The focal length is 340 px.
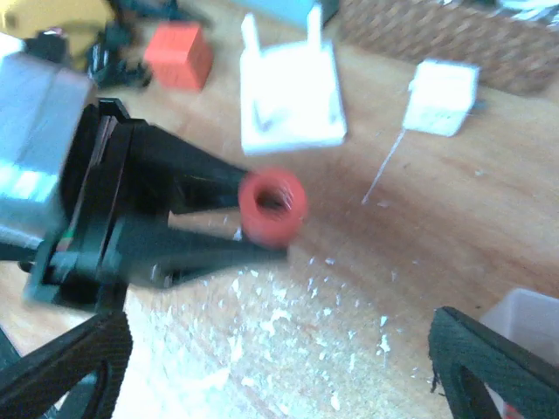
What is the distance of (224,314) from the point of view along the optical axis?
1.085ft

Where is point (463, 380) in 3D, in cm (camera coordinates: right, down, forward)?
(4.5, 4.2, 8.1)

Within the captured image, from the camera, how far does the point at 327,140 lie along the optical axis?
1.289 feet

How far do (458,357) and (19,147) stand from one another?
0.395 feet

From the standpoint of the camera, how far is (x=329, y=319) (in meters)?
0.317

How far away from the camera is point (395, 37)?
41.5 centimetres

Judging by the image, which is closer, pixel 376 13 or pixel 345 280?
pixel 345 280

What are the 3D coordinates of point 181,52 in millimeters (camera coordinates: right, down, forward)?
(-117, -191, 415)

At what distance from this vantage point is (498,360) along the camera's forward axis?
0.214ft

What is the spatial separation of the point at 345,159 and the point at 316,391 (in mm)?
241

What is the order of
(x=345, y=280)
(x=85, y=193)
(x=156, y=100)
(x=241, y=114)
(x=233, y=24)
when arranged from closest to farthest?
(x=85, y=193) < (x=345, y=280) < (x=241, y=114) < (x=156, y=100) < (x=233, y=24)

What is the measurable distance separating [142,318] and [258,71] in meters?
0.330

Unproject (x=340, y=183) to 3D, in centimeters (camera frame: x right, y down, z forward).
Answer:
(7.1, -2.7, 37.8)

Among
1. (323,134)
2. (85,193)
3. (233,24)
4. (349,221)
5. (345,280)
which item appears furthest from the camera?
(233,24)

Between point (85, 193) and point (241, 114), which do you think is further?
point (241, 114)

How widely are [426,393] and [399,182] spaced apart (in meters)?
0.205

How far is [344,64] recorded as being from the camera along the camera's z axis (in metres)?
0.454

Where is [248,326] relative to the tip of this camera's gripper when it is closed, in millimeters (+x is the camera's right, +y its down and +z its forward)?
(-28, 80, 228)

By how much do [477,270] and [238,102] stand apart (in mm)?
337

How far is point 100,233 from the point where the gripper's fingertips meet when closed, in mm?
88

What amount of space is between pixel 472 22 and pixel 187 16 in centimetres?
39.5

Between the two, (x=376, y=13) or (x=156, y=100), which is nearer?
(x=376, y=13)

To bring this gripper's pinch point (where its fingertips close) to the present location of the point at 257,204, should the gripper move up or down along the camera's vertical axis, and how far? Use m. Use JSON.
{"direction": "up", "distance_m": 0.034}

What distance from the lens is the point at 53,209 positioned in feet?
0.327

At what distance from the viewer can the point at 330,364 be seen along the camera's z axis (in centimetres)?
30.1

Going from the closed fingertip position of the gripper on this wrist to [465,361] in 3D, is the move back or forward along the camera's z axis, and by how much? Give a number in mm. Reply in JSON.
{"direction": "back", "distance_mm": 19}

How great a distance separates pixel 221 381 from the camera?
305 mm
